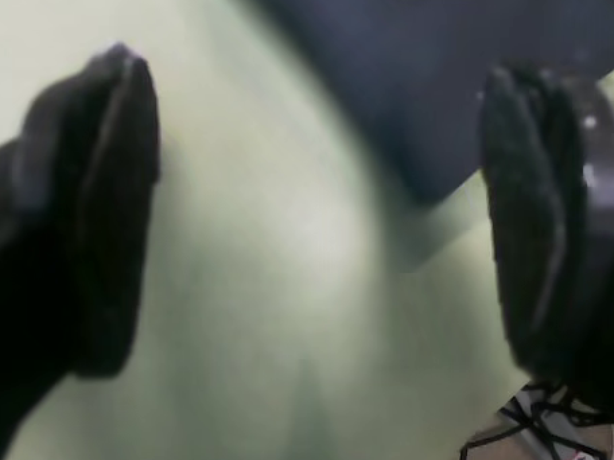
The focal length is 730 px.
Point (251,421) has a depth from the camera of 22.1cm.
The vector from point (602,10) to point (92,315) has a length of 19.8cm.
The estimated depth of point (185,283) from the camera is 21.8cm.
